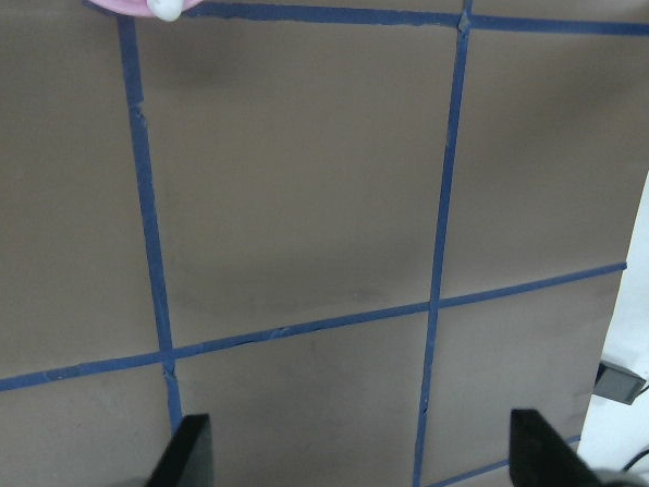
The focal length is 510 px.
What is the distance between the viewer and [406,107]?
1.272 feet

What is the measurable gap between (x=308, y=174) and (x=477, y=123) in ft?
0.490

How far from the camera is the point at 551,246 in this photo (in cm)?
49.7

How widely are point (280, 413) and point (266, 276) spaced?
0.451ft

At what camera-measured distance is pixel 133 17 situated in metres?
0.301

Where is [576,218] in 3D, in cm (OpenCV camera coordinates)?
(24.5, -2.4, 49.5)

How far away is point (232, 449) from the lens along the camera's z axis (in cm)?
44.8

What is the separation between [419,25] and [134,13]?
22.0 cm

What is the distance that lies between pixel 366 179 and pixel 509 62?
0.486 feet

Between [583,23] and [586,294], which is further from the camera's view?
[586,294]

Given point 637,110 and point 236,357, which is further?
point 637,110

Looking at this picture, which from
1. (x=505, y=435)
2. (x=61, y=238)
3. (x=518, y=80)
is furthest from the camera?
(x=505, y=435)

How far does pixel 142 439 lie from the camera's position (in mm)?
411

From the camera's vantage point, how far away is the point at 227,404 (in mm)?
428

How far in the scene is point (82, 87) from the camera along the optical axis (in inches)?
12.03

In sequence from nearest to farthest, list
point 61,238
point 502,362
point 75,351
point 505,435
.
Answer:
point 61,238
point 75,351
point 502,362
point 505,435

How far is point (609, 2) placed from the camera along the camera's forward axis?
0.418 m

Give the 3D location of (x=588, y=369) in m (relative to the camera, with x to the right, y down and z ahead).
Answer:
(0.307, 0.147, 0.591)

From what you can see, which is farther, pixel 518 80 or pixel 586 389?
pixel 586 389

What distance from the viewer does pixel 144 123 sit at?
0.326 metres

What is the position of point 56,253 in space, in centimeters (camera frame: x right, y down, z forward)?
(-17.8, 0.7, 33.5)

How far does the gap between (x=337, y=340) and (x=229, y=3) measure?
0.910 ft

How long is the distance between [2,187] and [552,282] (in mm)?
482
